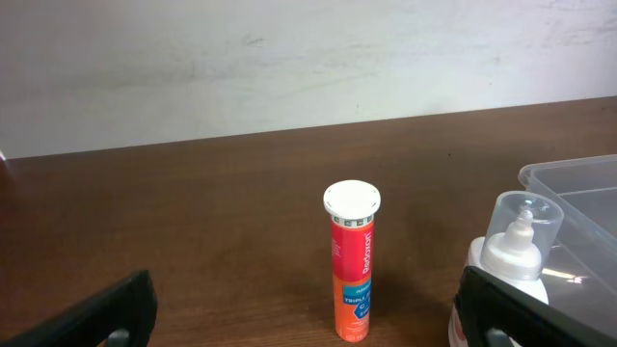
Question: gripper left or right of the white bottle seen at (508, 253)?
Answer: Left

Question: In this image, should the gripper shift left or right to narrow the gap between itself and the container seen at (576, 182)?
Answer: Right

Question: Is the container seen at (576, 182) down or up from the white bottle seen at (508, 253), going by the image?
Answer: Up

